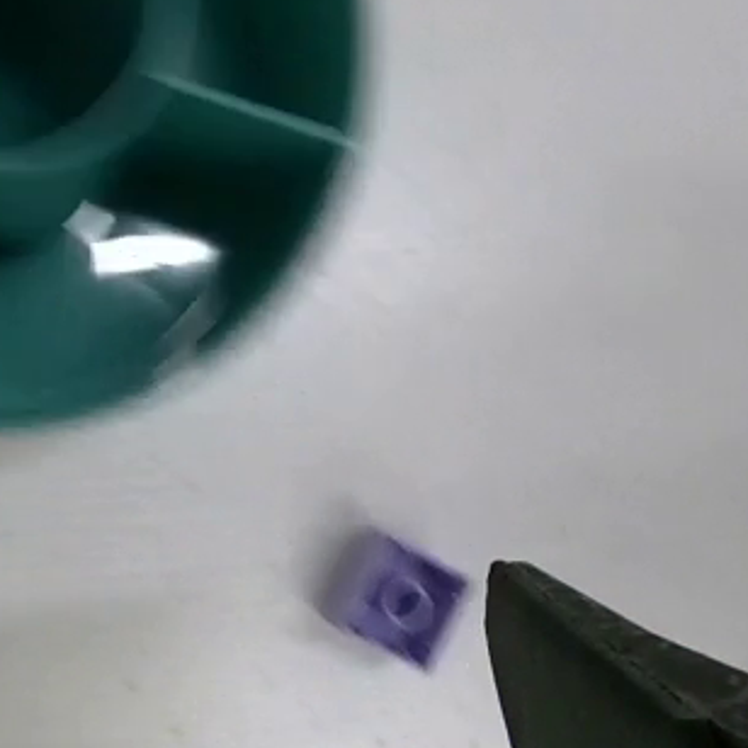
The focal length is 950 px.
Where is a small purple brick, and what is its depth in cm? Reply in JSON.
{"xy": [394, 598], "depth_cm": 27.9}
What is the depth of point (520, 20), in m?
0.294
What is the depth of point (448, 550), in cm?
30.3
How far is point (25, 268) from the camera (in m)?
0.246
